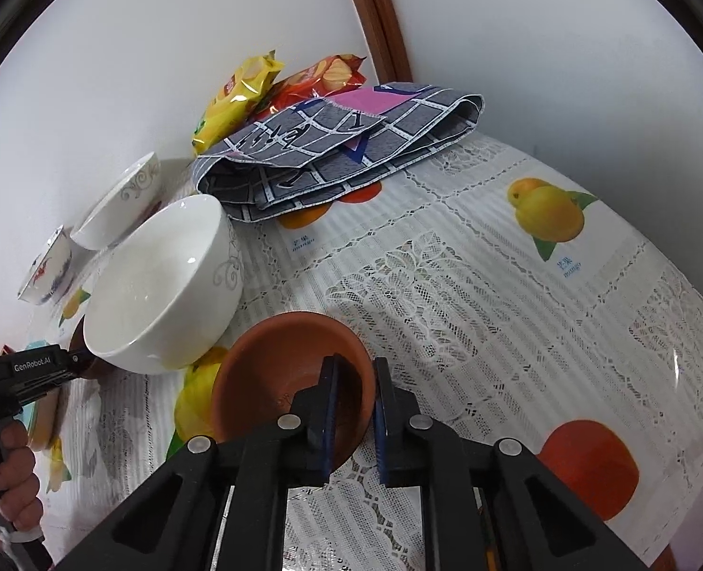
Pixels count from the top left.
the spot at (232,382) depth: 0.115 meters
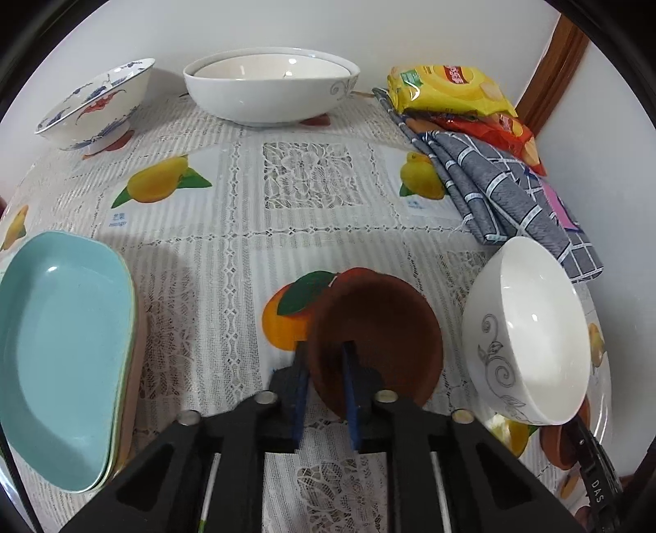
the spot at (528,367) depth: 0.152 meters
